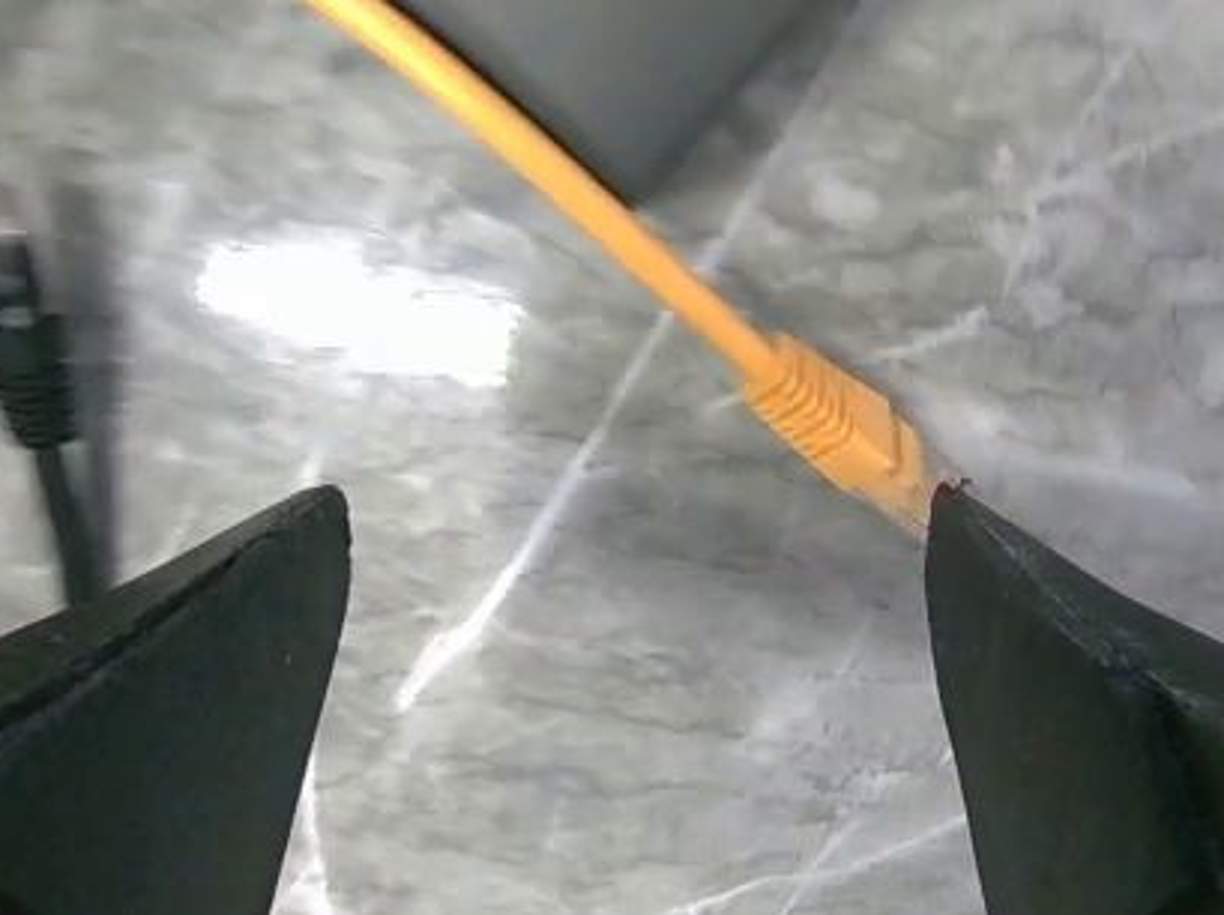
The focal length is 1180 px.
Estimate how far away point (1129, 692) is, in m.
0.084
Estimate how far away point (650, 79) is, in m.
0.150
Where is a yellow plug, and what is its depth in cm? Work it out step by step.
Pixel: (818, 405)
Endpoints: (824, 473), (877, 393)
Size in pixels = sqrt((877 - 824)**2 + (473 - 393)**2) = 96 px
Physical size ~ 1.4 cm
Distance from the camera = focal length * physical size / size in pixels = 1180 * 1.4 / 96 = 17.2 cm
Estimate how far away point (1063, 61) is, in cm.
16.6
